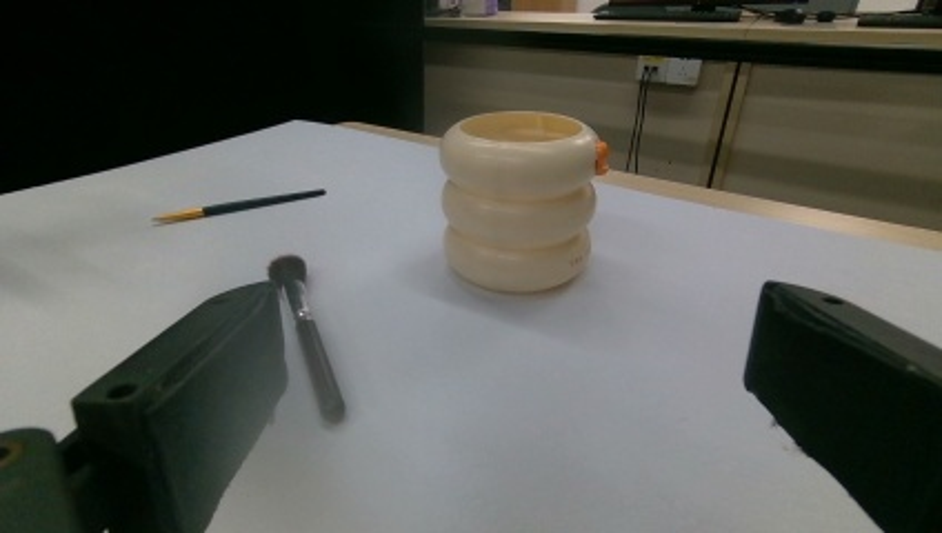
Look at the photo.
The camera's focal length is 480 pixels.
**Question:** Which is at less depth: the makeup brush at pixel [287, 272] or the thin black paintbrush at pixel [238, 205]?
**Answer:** The makeup brush

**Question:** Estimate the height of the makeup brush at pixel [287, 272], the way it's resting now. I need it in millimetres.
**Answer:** ~17 mm

